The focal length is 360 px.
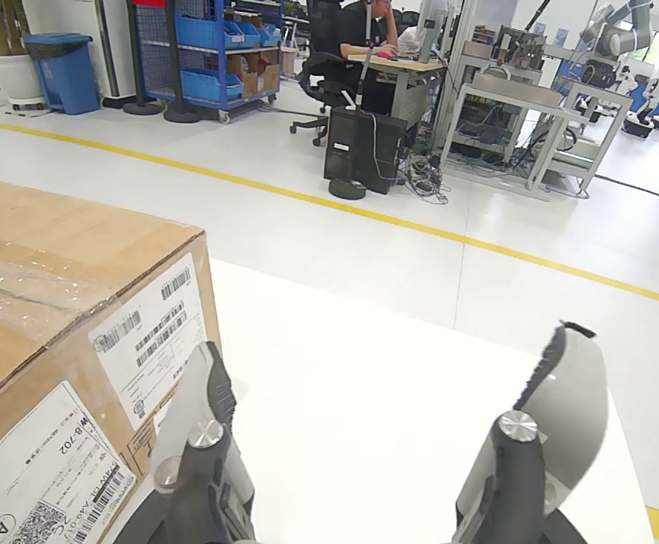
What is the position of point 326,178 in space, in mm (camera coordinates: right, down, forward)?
(-24, -580, 2517)

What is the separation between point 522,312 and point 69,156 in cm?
284.3

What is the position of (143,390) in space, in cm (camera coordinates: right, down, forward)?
(-13.4, 8.9, 25.8)

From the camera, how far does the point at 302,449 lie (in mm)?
316

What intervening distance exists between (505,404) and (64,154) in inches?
116.82

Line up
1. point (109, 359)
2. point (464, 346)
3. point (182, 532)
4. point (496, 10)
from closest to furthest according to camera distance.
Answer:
1. point (182, 532)
2. point (109, 359)
3. point (464, 346)
4. point (496, 10)

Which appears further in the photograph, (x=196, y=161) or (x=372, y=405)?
(x=196, y=161)

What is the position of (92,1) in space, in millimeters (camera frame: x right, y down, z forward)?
(-1875, -2136, 3056)

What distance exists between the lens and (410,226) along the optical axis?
2.056m

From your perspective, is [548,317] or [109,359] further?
[548,317]

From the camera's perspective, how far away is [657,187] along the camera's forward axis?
10.746 ft

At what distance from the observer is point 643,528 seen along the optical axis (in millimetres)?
264

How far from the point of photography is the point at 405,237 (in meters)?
1.953

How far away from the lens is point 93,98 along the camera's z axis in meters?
3.321

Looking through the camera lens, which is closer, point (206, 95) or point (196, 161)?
point (196, 161)

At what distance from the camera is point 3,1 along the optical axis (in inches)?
112.39

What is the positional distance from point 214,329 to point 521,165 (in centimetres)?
358.7

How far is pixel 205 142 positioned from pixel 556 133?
2.713m

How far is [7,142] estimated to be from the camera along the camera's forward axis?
259.0 cm

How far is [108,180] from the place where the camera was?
7.210 ft

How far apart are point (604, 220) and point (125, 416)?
3.093 m

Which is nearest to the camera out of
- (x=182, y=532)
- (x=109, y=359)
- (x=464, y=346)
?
(x=182, y=532)

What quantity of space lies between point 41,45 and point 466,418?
3944 mm
